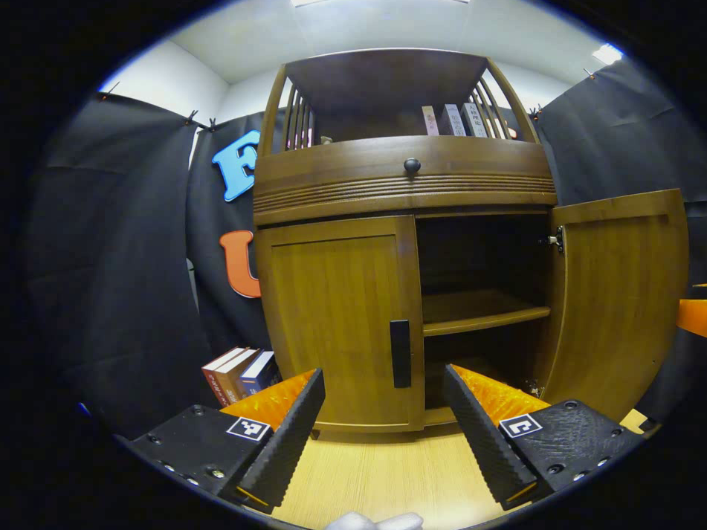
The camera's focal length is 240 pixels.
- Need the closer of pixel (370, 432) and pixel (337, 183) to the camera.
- Pixel (337, 183).
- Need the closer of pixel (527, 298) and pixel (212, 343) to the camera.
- Pixel (527, 298).
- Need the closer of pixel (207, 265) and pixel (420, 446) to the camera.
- Pixel (420, 446).
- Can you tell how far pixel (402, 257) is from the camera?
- About 34.4 cm.
